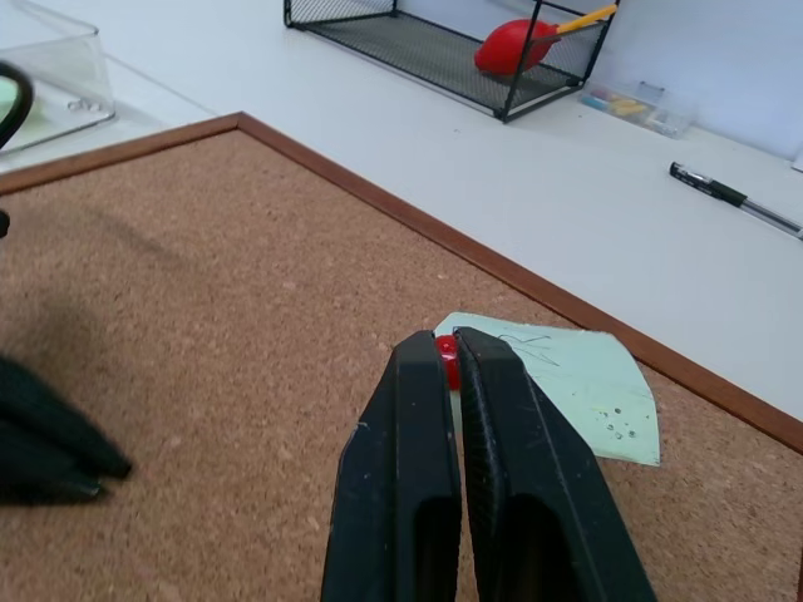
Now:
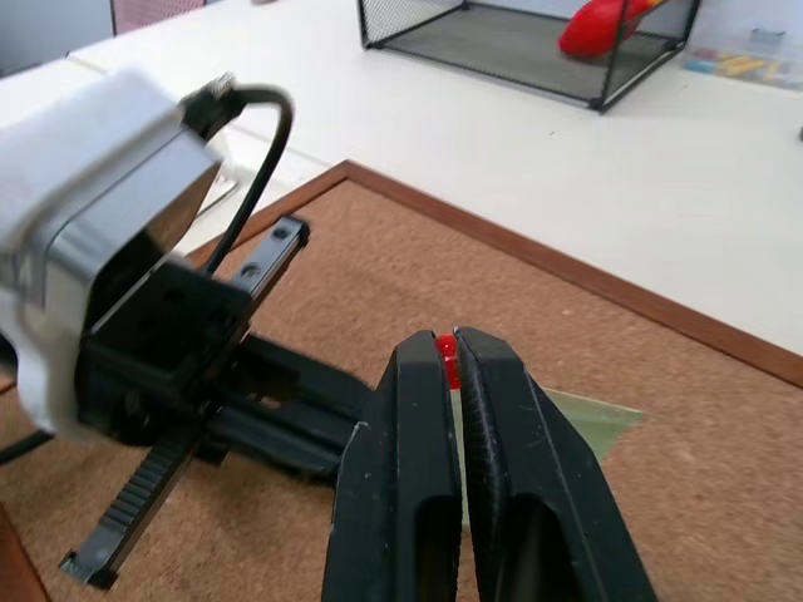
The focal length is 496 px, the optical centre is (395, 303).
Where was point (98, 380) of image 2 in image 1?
out of view
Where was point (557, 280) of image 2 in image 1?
[437, 247]
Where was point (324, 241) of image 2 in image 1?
[197, 180]
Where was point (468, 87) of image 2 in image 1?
[383, 78]
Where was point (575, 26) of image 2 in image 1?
[488, 45]
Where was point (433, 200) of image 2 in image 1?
[325, 160]
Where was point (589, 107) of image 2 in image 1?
[494, 115]
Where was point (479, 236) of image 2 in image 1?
[366, 199]
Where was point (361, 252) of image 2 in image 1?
[237, 195]
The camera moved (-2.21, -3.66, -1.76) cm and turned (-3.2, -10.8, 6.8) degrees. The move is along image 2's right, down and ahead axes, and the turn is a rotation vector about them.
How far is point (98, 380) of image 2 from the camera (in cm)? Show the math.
In image 1: out of view, so can't triangulate
Estimated depth ≈ 13.0 cm
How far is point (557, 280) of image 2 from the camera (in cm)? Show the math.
In image 1: (437, 247)
Lens distortion: small
With the camera's turn undone = (437, 247) rotated by (3.2, 10.8, -6.8) degrees = (525, 206)
Shift in y = 206 - 280 = -74 px
Pixels from centre = 206 - 303 = -97 px
Depth = (focal length · move down - pixels from centre · move ahead) / shift = (496 · (-3.66) - (-97) · (-1.76)) / (-74) = (-1815.36 - 170.72) / (-74) = -1986.08 / (-74) = 26.8 cm
